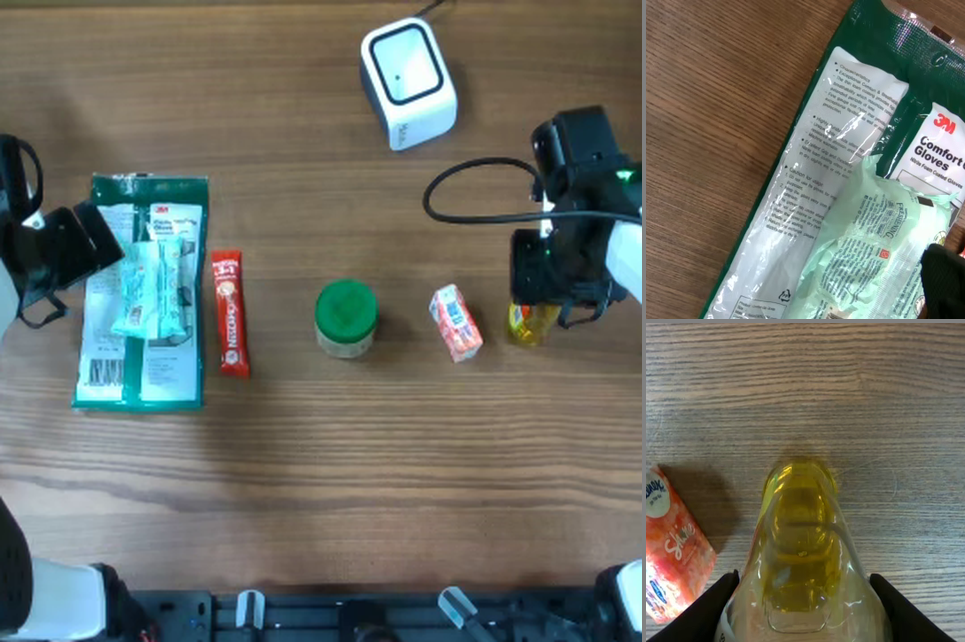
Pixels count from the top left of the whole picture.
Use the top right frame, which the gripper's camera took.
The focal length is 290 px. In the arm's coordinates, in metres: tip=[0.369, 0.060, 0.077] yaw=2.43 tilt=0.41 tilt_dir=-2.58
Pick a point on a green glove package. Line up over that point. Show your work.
Green glove package: pixel (880, 204)
Spot straight below the gripper: (756, 204)
Gap right in the image ≈ 0.062 m
Gap up in the image ≈ 0.007 m
Image right, in the arm's axes = (cos(yaw), sin(yaw)) = (cos(2.43), sin(2.43)) = (-0.757, 0.653)
Image up, in the arm's axes = (-sin(yaw), cos(yaw)) = (-0.653, -0.757)
Move = gap right × image right + gap up × image up = 0.062 × (-0.757, 0.653) + 0.007 × (-0.653, -0.757) = (-0.052, 0.035) m
New position = tip + move = (0.369, 0.060) + (-0.052, 0.035) = (0.317, 0.095) m
Distance to move = √((-0.052)² + 0.035²) = 0.063 m
Already lined up (within 0.02 m)? 0.063 ≥ 0.02, so no
